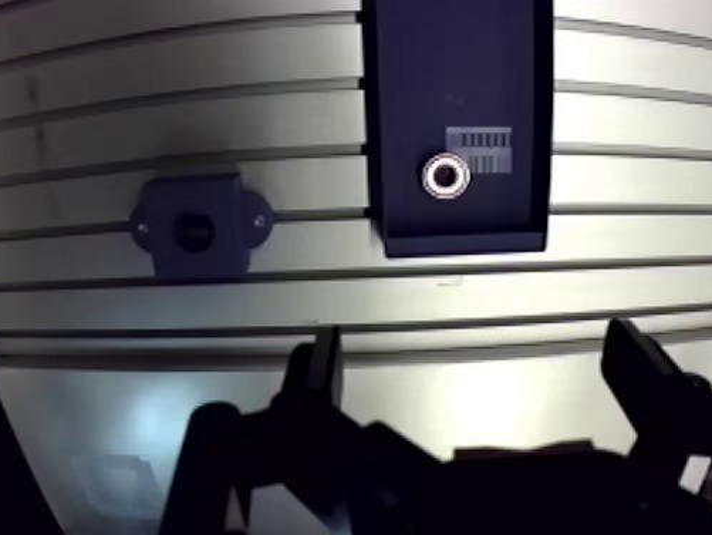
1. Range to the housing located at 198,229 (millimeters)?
418 mm.
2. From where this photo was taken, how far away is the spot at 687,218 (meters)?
0.423 m.
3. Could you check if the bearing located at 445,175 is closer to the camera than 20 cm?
No.
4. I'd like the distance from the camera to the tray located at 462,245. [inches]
15.8 in.
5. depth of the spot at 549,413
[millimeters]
483 mm.
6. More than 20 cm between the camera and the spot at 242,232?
Yes.
